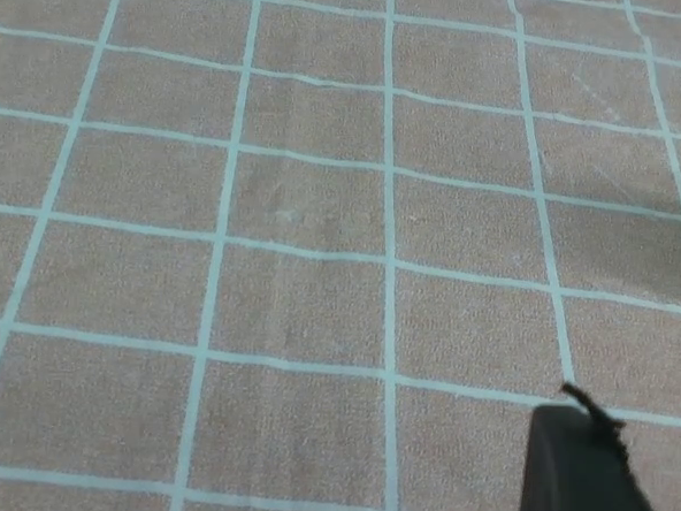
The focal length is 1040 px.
The distance from the camera to the surface at <262, 479> is 25.6 cm.
The surface at <483, 155> is more remote from the camera than the surface at <204, 393> by 8.7 cm.
Along the camera's viewing axis, the surface at <373, 70> is 38.2 cm out.
Looking through the camera, the surface at <538, 390> is about 29.1 cm away.
